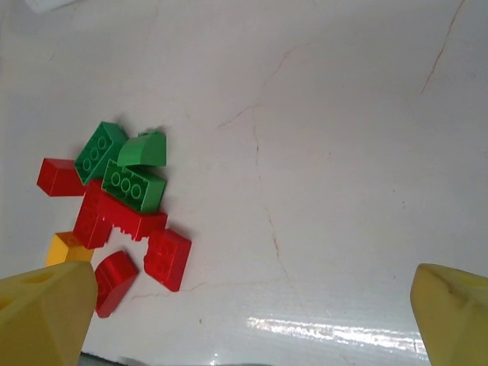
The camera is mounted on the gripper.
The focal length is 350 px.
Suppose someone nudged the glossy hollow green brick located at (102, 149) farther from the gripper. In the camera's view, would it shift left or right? left
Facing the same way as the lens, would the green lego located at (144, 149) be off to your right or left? left
